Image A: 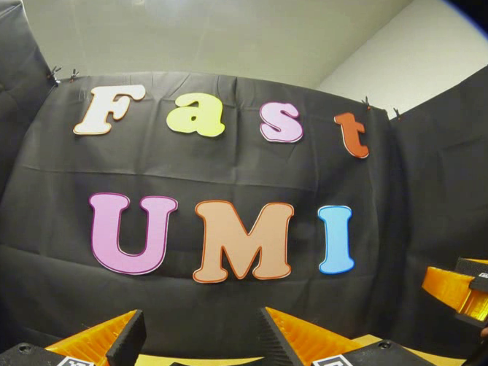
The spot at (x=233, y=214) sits 0.708 m from the camera.
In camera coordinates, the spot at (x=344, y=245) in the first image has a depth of 0.748 m.
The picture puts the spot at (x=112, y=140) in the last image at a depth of 0.773 m.
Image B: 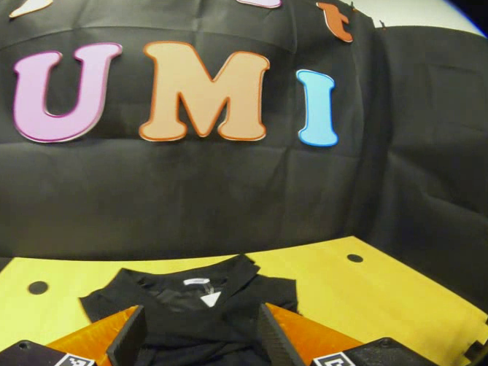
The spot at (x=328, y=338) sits 0.082 m from the camera.
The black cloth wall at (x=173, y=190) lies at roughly 0.539 m from the camera.
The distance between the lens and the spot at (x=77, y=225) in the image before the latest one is 0.615 m.
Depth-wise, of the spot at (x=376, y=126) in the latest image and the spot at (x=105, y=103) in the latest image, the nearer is the spot at (x=105, y=103) in the latest image.
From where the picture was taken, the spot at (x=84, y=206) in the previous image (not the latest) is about 0.648 m away.
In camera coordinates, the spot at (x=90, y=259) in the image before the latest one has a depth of 0.582 m.
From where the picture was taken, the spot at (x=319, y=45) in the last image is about 0.621 m away.
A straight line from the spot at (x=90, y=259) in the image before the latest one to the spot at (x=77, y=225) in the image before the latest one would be 0.141 m long.
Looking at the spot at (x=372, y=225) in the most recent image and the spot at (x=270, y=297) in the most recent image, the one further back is the spot at (x=372, y=225) in the most recent image.
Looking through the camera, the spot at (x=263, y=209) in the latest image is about 0.642 m away.
